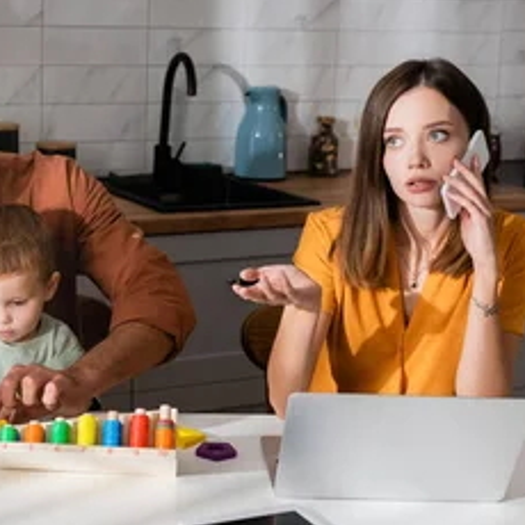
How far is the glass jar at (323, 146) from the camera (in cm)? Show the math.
Edges: (324, 115), (322, 176)
Actual span ~ 17.6 cm
Span in pixels = sqrt((324 - 322)**2 + (176 - 115)**2) = 61 px
Focal length ~ 1310 px
Distance = focal length * actual span / span in pixels = 1310 * 17.6 / 61 = 378.0 cm
